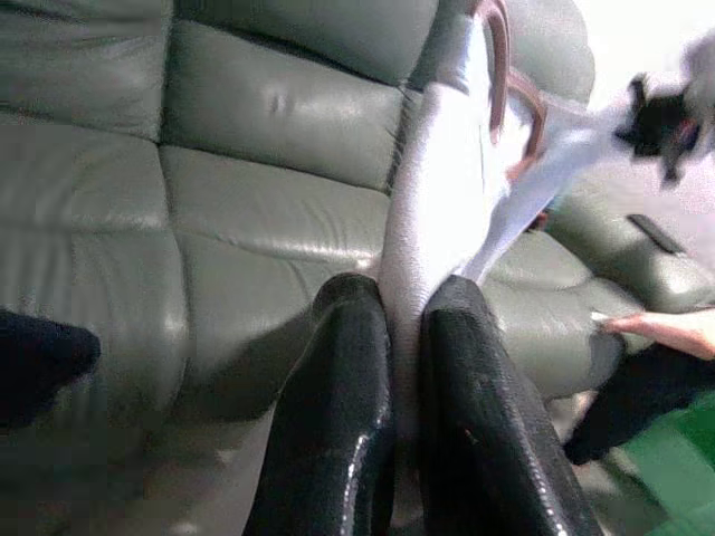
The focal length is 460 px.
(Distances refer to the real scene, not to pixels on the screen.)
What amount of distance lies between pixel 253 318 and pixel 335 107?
0.568m

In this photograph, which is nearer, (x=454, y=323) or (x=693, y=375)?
(x=454, y=323)

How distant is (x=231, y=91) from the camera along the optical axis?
86.0 centimetres

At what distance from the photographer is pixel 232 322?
22.21 inches

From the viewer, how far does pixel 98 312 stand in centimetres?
48.1

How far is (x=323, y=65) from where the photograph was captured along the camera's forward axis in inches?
38.06

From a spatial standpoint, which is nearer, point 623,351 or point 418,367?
point 418,367

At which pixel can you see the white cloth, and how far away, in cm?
(431, 235), 8.3 cm

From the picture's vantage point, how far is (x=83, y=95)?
771 millimetres

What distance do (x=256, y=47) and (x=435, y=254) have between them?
0.937 m

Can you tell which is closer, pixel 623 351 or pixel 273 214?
pixel 273 214

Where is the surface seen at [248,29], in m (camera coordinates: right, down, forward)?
(-0.221, -0.463, 0.874)

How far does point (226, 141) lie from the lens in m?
0.871

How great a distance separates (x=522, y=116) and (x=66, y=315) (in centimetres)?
47.8

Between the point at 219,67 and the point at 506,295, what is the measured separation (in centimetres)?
72.2

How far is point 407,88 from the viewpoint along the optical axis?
1116mm

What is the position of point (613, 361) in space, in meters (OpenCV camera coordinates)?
(0.589, 0.221, 1.049)

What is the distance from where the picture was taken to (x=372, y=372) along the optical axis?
0.063 metres
